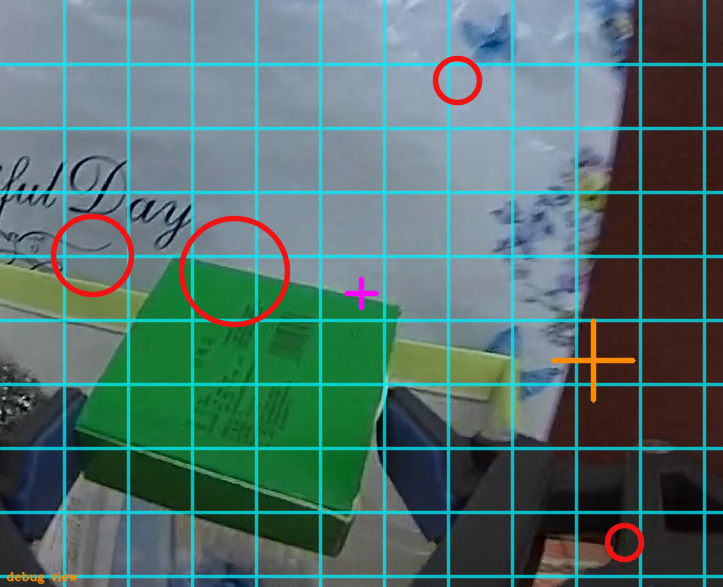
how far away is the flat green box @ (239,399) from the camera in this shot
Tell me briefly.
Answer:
Around 13.6 centimetres.
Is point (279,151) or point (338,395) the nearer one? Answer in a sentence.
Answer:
The nearer one is point (338,395).
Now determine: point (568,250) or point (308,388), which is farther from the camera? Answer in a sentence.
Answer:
It's point (568,250).
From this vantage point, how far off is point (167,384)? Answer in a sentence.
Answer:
Point (167,384) sits about 13.5 centimetres away.
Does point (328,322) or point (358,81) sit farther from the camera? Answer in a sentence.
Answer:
I'd go with point (358,81).
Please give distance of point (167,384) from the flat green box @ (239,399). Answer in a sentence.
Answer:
It's about 1.4 centimetres.
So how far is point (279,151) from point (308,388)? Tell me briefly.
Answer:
13.6 centimetres
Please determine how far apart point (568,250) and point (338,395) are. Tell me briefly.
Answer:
14.8 centimetres or so.
